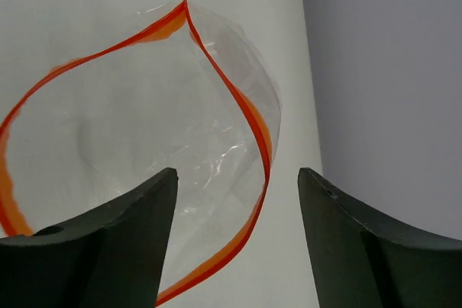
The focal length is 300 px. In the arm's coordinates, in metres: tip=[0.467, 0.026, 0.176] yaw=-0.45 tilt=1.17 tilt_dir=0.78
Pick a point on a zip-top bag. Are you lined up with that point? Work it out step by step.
Zip-top bag: at (153, 122)
Going straight down, the gripper lands at: (133, 177)
Gap right in the image ≈ 0.015 m
Gap up in the image ≈ 0.052 m
Image right, in the arm's axes = (cos(yaw), sin(yaw)) = (cos(-0.45), sin(-0.45)) = (0.900, -0.435)
Image up, in the arm's axes = (-sin(yaw), cos(yaw)) = (0.435, 0.900)
Move = gap right × image right + gap up × image up = 0.015 × (0.900, -0.435) + 0.052 × (0.435, 0.900) = (0.036, 0.040) m
Goal = tip + move = (0.467, 0.026) + (0.036, 0.040) = (0.503, 0.066) m
Length of the move = √(0.036² + 0.040²) = 0.054 m
Lined up (within 0.02 m)? 0.054 ≥ 0.02, so no
